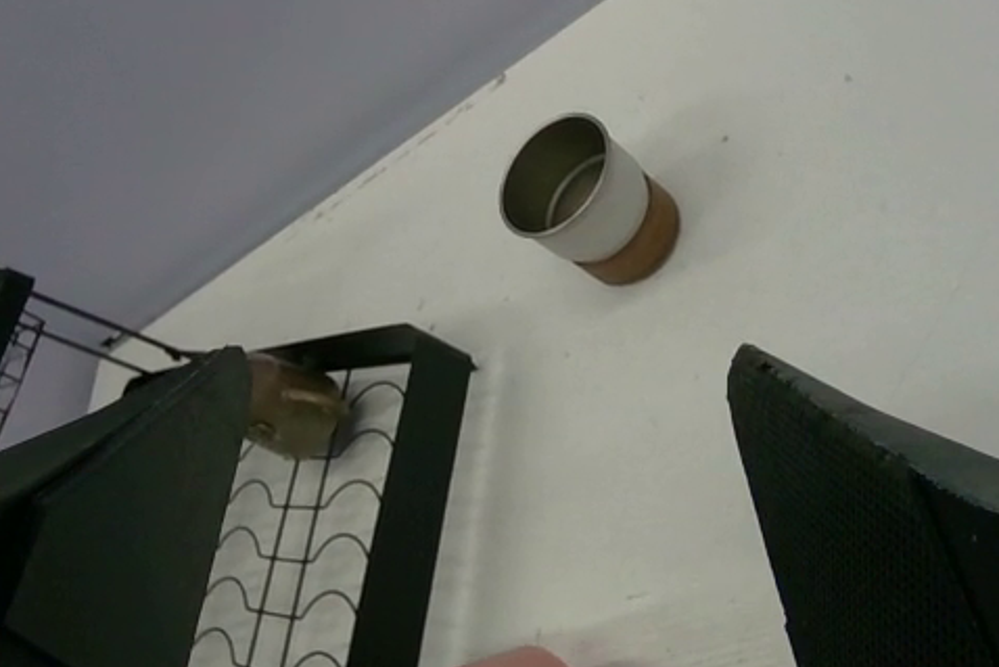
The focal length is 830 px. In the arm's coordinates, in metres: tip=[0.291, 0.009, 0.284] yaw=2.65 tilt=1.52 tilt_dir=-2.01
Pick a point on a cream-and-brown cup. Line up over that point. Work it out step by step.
Cream-and-brown cup: pixel (615, 216)
Spot straight below the gripper: (962, 602)
Gap right in the image ≈ -0.096 m
Gap up in the image ≈ 0.200 m
Image right, in the arm's axes = (cos(yaw), sin(yaw)) = (cos(2.65), sin(2.65)) = (-0.882, 0.472)
Image up, in the arm's axes = (-sin(yaw), cos(yaw)) = (-0.472, -0.882)
Move = gap right × image right + gap up × image up = -0.096 × (-0.882, 0.472) + 0.200 × (-0.472, -0.882) = (-0.010, -0.222) m
New position = tip + move = (0.291, 0.009) + (-0.010, -0.222) = (0.281, -0.213) m
Distance to move = √((-0.010)² + (-0.222)²) = 0.222 m
Lined up before moving (within 0.02 m)? 0.222 ≥ 0.02, so no
